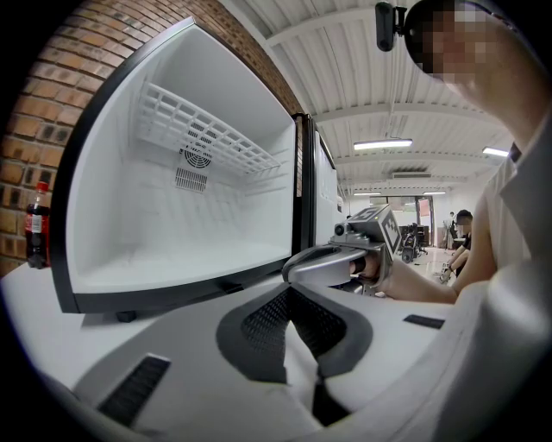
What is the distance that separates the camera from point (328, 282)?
14.4 cm

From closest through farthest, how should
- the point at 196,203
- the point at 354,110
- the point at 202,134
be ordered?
the point at 202,134 < the point at 196,203 < the point at 354,110

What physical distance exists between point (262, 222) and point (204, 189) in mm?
209

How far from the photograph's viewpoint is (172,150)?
211 millimetres

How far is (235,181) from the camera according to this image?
1.195ft

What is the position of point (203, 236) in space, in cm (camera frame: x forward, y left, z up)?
(30.4, 20.1, -3.9)

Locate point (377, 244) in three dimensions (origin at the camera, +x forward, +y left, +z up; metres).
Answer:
(0.160, -0.135, -0.034)

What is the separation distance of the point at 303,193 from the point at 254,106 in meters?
0.26

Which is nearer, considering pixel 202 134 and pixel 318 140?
pixel 202 134

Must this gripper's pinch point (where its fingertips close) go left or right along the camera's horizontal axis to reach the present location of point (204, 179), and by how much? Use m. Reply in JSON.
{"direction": "left", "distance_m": 0.199}

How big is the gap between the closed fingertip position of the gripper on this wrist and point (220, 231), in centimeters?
29.8

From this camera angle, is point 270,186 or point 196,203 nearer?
point 196,203

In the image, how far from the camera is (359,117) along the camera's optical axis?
164.3cm

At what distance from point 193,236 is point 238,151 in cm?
22.4

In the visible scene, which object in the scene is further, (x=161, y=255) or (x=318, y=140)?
(x=318, y=140)

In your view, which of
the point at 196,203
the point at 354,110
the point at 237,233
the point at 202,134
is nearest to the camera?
the point at 202,134

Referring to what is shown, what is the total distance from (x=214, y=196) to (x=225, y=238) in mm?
125

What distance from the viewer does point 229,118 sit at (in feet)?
0.90

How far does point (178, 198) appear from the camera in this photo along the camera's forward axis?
24.1 cm

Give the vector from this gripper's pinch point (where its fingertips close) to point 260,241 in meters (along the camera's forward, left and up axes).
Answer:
(0.330, 0.082, -0.017)

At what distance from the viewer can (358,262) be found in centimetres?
16.2

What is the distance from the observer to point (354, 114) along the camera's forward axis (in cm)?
160.4

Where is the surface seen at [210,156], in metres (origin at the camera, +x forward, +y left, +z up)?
(0.277, 0.175, 0.157)

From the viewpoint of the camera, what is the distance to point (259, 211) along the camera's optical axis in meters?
0.44

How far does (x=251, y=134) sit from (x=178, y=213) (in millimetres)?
296

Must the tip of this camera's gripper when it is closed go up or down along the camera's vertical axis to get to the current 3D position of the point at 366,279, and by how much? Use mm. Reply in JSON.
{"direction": "down", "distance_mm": 38}

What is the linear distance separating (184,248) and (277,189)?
0.31m
